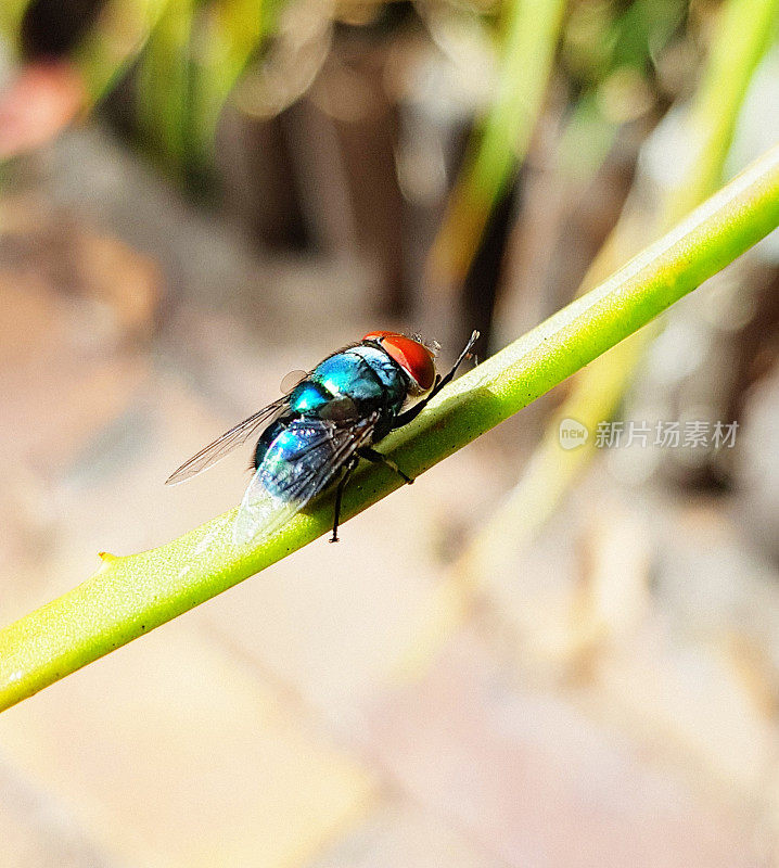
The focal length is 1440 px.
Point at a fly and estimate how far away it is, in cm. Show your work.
Pixel: (327, 426)
Edges: (233, 526), (474, 331)
Apparent size = √((474 - 233)² + (526 - 331)²) = 310 px
Physical size ≈ 1.4 cm
Distance = focal length · physical size / apparent size = 1440 · 1.4 / 310 = 6.5 cm
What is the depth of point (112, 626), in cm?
4.2
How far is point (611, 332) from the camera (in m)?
0.044
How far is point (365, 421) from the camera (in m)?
0.062
